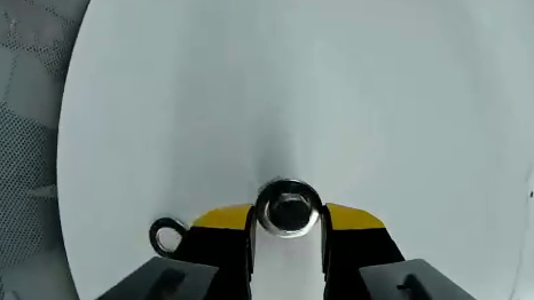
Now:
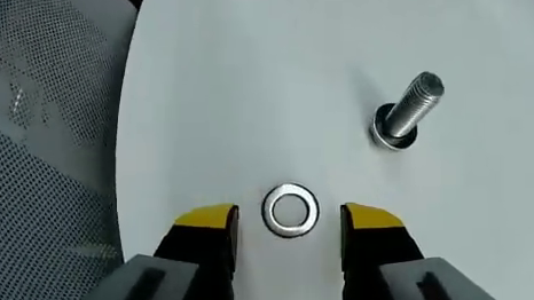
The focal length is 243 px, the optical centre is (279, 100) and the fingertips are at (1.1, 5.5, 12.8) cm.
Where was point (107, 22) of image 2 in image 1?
[60, 1]
